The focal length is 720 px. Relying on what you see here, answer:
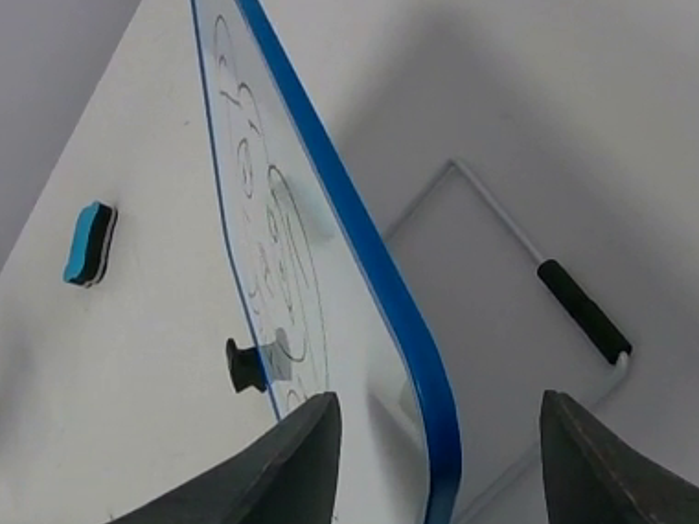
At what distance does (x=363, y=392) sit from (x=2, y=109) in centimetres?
82.0

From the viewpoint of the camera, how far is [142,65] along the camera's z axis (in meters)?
0.749

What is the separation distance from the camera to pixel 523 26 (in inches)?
14.32

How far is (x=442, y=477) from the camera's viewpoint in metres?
0.123

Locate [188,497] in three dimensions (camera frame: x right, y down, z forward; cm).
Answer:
(-2.1, 3.0, 9.3)

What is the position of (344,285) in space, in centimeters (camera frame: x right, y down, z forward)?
(-0.1, 0.5, 16.0)

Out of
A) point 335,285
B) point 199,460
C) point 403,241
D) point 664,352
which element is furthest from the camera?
point 199,460

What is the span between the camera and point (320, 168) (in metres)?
0.162

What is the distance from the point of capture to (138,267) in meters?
0.599

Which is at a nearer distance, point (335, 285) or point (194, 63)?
point (335, 285)

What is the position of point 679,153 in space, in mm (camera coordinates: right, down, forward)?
(130, -43, 272)

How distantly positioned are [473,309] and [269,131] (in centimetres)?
14.5

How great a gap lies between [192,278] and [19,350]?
1.015ft

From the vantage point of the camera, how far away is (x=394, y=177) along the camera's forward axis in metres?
0.397

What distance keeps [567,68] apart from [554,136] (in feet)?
0.116

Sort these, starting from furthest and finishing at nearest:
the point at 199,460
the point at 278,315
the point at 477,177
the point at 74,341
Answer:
the point at 74,341
the point at 199,460
the point at 477,177
the point at 278,315

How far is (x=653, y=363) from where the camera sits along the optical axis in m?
0.248

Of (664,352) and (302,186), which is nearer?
(302,186)

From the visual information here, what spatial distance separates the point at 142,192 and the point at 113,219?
0.042 metres

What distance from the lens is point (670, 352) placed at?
0.804ft

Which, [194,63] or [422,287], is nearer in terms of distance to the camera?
[422,287]

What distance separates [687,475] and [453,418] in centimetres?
15.0

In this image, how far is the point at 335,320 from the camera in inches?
6.95
